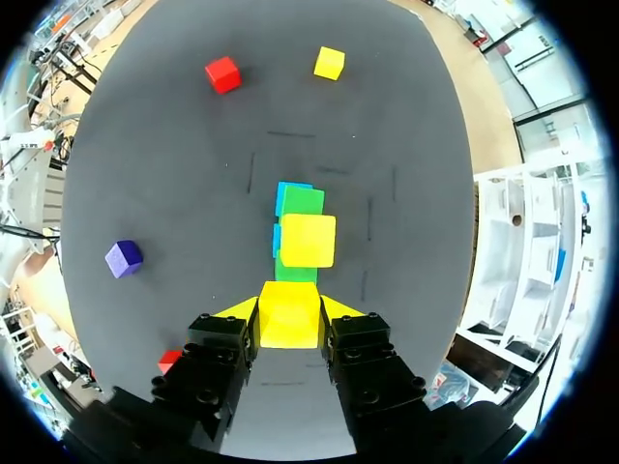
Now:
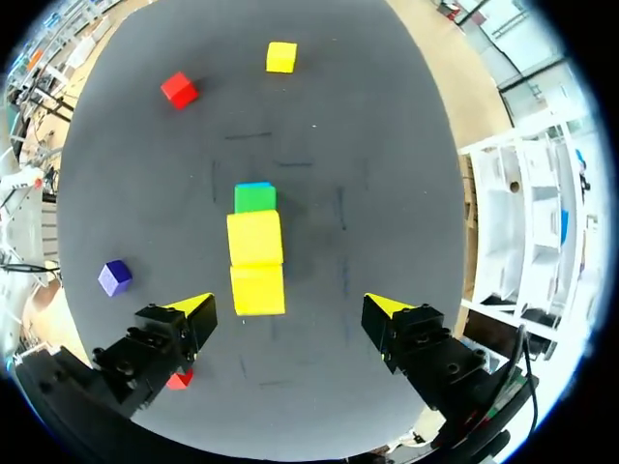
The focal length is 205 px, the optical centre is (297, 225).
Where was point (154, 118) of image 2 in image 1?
[190, 99]
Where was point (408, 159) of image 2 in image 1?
[433, 181]
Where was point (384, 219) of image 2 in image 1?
[406, 235]
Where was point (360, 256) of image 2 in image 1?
[380, 267]
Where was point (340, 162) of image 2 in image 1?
[375, 176]
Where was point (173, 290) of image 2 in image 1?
[189, 280]
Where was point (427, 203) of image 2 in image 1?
[444, 225]
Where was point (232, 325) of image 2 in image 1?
hidden
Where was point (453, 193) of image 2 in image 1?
[464, 218]
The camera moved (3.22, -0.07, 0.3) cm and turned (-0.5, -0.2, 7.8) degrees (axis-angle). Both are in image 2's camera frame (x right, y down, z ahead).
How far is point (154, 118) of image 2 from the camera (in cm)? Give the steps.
In image 1: (190, 99)
Lens distortion: too large to triangulate
Estimated depth: about 18.5 cm
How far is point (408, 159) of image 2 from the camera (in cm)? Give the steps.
In image 1: (433, 181)
Lens distortion: too large to triangulate
Estimated depth: about 21.6 cm
